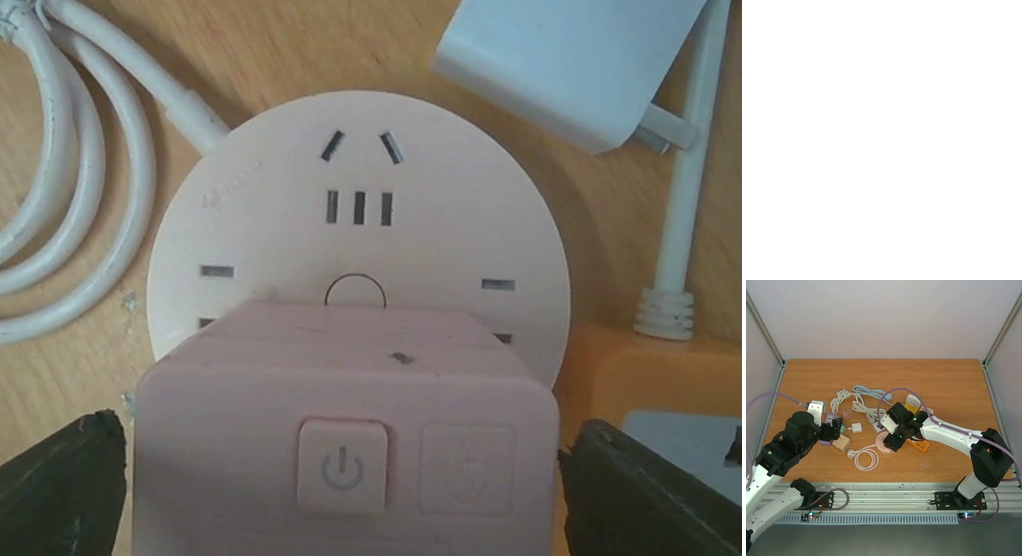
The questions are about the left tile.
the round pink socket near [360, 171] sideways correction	Right by 0.4 cm
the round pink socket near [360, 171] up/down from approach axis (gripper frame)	Up by 2.6 cm
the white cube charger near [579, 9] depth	13.6 cm
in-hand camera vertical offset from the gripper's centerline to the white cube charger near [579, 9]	Up by 6.1 cm
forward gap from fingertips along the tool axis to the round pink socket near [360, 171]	6.0 cm
